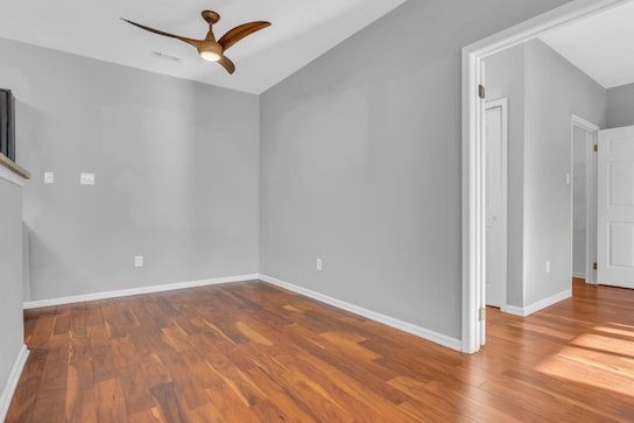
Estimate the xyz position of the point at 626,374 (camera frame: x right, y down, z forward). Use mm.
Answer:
(1792, 944, 1897)

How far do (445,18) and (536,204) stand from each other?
6.54 feet

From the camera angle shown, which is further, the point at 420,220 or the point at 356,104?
the point at 356,104

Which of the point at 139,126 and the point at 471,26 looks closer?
the point at 471,26

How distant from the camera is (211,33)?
9.25 ft

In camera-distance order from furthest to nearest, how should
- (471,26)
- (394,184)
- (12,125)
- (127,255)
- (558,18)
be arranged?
(127,255) > (12,125) > (394,184) > (471,26) > (558,18)

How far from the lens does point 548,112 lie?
11.2ft

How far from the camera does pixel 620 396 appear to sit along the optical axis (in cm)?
167

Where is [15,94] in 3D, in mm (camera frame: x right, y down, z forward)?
(-2867, -1114, 3467)

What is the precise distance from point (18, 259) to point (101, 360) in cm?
78

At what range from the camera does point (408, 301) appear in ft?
8.80

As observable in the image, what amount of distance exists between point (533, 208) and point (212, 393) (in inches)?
123

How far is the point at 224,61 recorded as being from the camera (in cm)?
304

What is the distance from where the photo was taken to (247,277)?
4791 mm

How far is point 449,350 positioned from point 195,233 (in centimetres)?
330

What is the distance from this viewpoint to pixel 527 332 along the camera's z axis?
2.60 meters

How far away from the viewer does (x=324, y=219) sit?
3665 mm

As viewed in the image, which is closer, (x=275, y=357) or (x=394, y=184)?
(x=275, y=357)

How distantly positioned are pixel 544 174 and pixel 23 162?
16.7 feet

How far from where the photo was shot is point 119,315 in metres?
3.25

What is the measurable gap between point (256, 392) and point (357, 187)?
1950 millimetres

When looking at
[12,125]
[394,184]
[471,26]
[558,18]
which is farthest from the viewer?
[12,125]

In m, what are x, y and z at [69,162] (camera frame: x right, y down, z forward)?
(-2.54, -0.50, 3.71)
